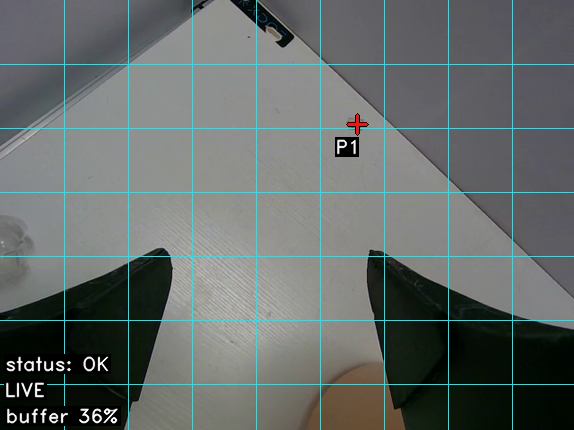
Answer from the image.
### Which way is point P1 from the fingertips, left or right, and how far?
right 11.9 centimeters

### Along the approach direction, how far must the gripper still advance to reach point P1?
36.2 centimeters

